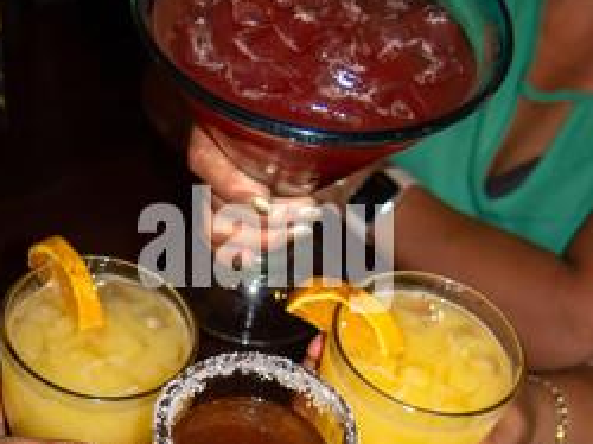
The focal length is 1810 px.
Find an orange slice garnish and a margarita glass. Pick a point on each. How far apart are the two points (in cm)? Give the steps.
Orange slice garnish: pixel (356, 319), depth ~ 76.9 cm
Margarita glass: pixel (319, 48), depth ~ 78.2 cm
Gap across the image ~ 11.8 cm
Depth gap = 78.2 - 76.9 = 1.3 cm
Distance = sqrt(gap across the image**2 + depth gap**2) = sqrt(11.8**2 + 1.3**2) = 11.9 cm
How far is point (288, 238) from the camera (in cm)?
93.7
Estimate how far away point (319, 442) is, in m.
0.70
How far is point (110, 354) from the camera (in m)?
0.77
